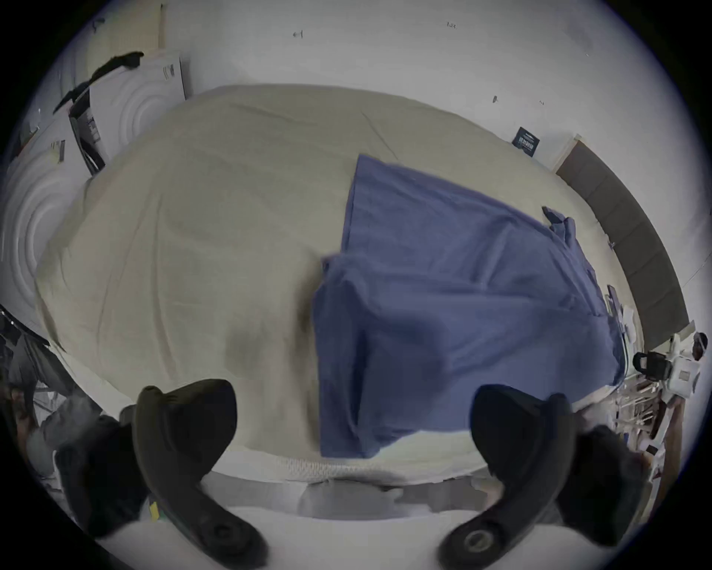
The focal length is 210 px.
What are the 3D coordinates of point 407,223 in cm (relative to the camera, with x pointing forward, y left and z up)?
(22.9, -5.8, 7.1)

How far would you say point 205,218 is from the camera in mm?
190

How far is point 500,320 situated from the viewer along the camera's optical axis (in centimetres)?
19.1

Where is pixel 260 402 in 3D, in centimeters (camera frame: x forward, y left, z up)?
(12.9, 7.0, -8.6)

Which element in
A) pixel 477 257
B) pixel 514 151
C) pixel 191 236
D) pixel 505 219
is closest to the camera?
pixel 191 236

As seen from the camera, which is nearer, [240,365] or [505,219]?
[240,365]

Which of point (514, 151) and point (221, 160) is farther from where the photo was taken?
point (514, 151)

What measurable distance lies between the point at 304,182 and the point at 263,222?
0.077 meters

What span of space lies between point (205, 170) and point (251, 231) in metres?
0.169

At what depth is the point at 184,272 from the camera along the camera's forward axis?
160 millimetres

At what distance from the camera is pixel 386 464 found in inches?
4.84

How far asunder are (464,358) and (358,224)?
0.551ft

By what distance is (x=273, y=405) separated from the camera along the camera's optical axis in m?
0.130

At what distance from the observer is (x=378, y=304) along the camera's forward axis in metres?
0.173

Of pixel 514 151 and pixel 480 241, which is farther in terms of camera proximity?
pixel 514 151

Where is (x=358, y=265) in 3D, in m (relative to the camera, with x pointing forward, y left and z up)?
(0.188, -0.002, 0.018)

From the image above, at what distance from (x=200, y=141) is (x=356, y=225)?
37.4cm

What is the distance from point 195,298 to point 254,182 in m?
0.160

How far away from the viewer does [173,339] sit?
0.436ft

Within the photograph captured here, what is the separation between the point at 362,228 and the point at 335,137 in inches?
8.73

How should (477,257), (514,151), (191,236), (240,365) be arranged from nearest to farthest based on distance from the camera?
(240,365) < (191,236) < (477,257) < (514,151)

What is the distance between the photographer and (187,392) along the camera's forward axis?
0.168 ft

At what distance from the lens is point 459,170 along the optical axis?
0.331 metres
